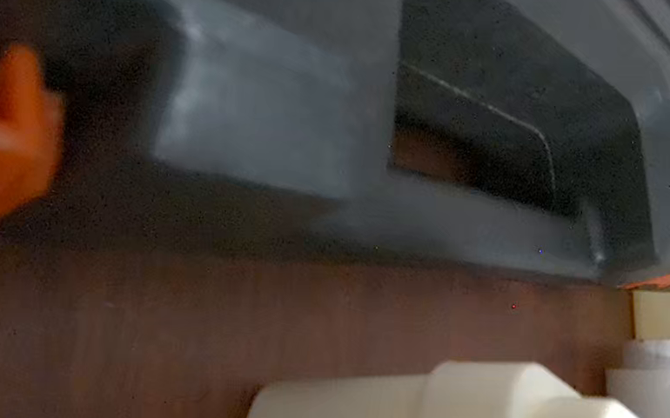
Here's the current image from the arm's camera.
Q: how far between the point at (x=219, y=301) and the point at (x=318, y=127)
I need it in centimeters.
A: 6.4 cm or so.
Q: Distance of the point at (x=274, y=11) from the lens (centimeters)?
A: About 6.8 cm from the camera.
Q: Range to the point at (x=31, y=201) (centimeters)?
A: Roughly 7.2 cm from the viewpoint.
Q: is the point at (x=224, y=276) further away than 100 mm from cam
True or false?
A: True
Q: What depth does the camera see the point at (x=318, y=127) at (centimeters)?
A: Estimated at 7.1 cm.
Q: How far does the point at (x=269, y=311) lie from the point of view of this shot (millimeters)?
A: Depth: 133 mm.
